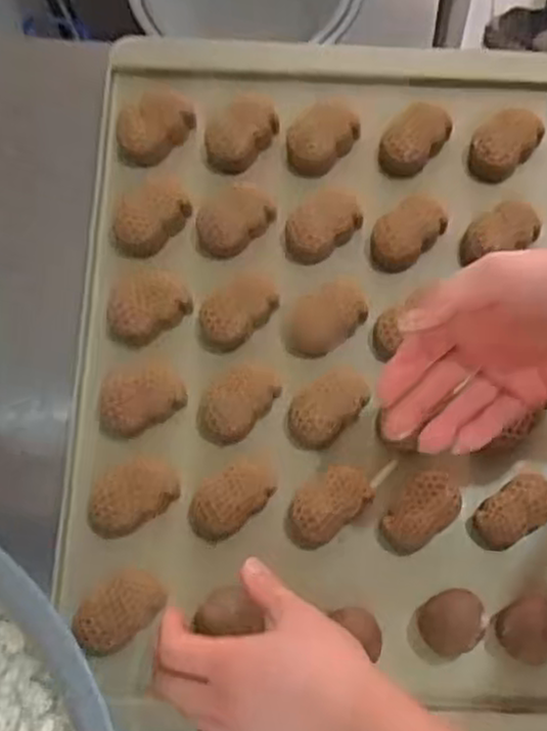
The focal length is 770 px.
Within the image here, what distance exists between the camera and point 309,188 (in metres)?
0.705

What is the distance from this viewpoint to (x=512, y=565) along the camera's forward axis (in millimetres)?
582

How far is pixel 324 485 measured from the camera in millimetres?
584

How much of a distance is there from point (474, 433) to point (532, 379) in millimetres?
49

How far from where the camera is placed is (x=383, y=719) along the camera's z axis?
1.341 ft

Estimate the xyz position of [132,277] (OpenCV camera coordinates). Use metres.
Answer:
(-0.109, -0.065, 0.656)

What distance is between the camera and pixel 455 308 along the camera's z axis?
0.442 m

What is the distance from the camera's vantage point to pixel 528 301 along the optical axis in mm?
431

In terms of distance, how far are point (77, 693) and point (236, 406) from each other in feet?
0.802

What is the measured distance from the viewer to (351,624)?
547 millimetres

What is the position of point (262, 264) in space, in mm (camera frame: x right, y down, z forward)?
(-5, -81, 676)

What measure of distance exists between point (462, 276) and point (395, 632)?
0.954 ft

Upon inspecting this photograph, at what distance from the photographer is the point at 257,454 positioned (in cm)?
63.9

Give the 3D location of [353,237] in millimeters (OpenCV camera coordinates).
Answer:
(74, -107, 687)

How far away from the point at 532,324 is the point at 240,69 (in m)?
0.414

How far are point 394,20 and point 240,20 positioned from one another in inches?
11.35

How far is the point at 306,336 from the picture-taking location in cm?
64.7
